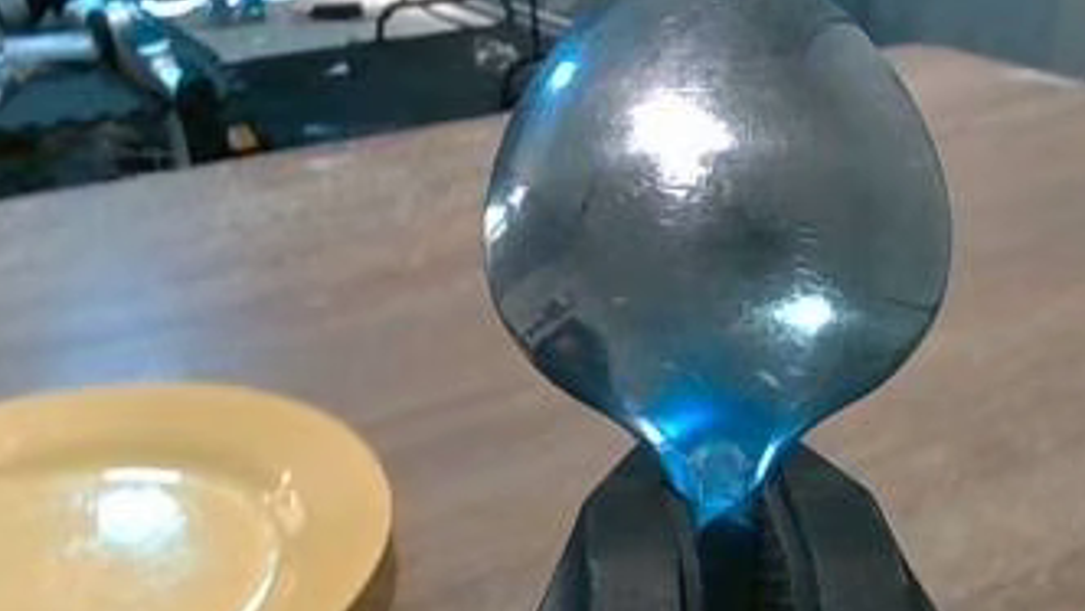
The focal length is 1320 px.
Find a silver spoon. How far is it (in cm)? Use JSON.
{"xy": [720, 210], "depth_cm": 11.0}
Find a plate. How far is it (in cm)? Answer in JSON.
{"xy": [17, 579], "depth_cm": 40.9}
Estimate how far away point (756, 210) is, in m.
0.11
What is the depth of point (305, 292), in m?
0.64
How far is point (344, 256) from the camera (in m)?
0.68
